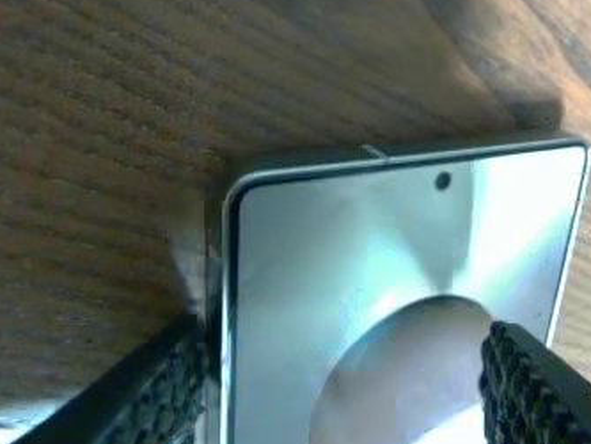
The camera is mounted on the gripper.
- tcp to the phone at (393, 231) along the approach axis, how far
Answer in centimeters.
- 1.3 centimeters
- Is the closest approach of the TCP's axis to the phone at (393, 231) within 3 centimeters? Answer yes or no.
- Yes
